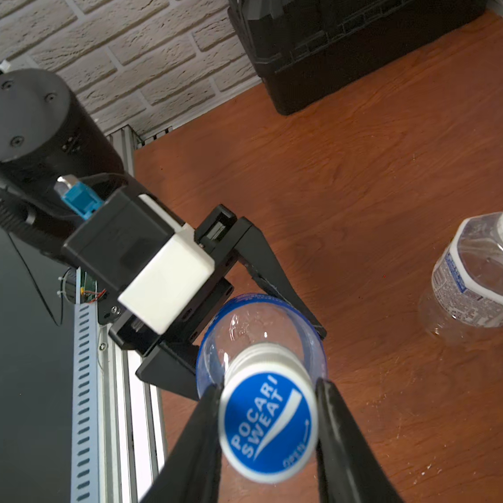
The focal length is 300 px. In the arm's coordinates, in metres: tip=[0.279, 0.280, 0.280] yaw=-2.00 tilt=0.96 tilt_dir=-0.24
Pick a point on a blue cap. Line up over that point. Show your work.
Blue cap: pixel (268, 424)
Going straight down, the gripper lands at: (273, 402)
Error right in the image ≈ 0.002 m
Error up in the image ≈ -0.005 m
Image right, in the arm's axes = (cos(yaw), sin(yaw)) = (cos(-2.00), sin(-2.00)) = (-0.416, -0.909)
Image up, in the arm's axes = (-sin(yaw), cos(yaw)) = (0.909, -0.416)
Move = error right × image right + error up × image up = 0.002 × (-0.416, -0.909) + (-0.005) × (0.909, -0.416) = (-0.005, 0.000) m
Goal = tip + move = (0.279, 0.280) + (-0.005, 0.000) = (0.274, 0.280) m
Length of the move = √((-0.005)² + 0.000²) = 0.005 m
Lined up to begin with (within 0.02 m)? 0.005 < 0.02, so yes
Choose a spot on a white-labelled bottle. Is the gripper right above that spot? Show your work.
White-labelled bottle: pixel (499, 272)
Going straight down, the gripper lands at: (273, 402)
Error right in the image ≈ 0.116 m
Error up in the image ≈ 0.065 m
Image right, in the arm's axes = (cos(yaw), sin(yaw)) = (cos(-2.00), sin(-2.00)) = (-0.416, -0.909)
Image up, in the arm's axes = (-sin(yaw), cos(yaw)) = (0.909, -0.416)
Move = error right × image right + error up × image up = 0.116 × (-0.416, -0.909) + 0.065 × (0.909, -0.416) = (0.011, -0.132) m
Goal = tip + move = (0.279, 0.280) + (0.011, -0.132) = (0.290, 0.148) m
Length of the move = √(0.011² + (-0.132)²) = 0.132 m
Lined up (within 0.02 m)? 0.132 ≥ 0.02, so no
